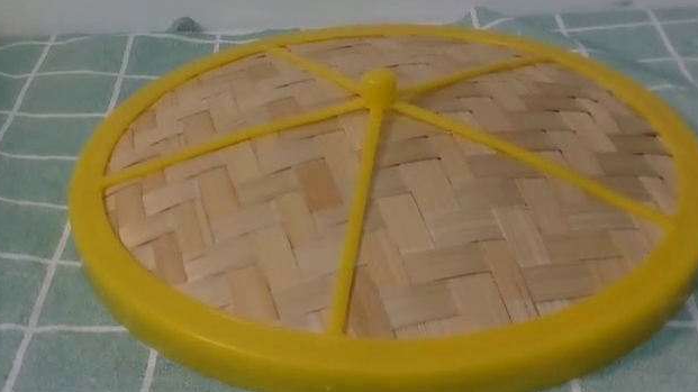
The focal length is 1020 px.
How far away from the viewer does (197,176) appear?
15.55 inches

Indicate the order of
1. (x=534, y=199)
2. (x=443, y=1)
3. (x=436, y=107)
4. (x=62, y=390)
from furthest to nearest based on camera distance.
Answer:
(x=443, y=1), (x=436, y=107), (x=534, y=199), (x=62, y=390)

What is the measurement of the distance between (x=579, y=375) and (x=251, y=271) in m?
0.112

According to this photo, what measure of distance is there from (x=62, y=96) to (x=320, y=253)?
0.214 metres

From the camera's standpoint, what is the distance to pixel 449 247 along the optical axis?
0.352 metres

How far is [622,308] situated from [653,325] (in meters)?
0.016

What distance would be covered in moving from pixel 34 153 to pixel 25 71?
0.298ft

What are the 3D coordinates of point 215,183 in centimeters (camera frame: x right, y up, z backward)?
(-5.2, 0.5, -39.0)

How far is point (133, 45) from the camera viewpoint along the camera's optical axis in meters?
0.549

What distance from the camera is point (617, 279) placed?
344 millimetres

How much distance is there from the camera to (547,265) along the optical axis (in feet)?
1.140

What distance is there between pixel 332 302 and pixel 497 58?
181 millimetres

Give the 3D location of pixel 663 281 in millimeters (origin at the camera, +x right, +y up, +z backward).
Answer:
(102, -28, -344)

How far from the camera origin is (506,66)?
1.511 ft

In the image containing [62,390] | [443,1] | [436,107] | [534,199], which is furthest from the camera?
[443,1]

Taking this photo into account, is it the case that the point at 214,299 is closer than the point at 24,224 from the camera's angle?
Yes

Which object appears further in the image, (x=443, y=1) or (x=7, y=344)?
(x=443, y=1)

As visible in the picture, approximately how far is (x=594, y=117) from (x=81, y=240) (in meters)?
0.210

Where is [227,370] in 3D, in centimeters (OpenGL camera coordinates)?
(-3.9, -5.7, -32.7)

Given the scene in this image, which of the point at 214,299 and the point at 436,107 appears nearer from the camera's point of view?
the point at 214,299

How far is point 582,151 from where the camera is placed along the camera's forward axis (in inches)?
15.77

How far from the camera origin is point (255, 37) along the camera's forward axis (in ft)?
1.842

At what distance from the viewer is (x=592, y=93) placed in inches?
17.39
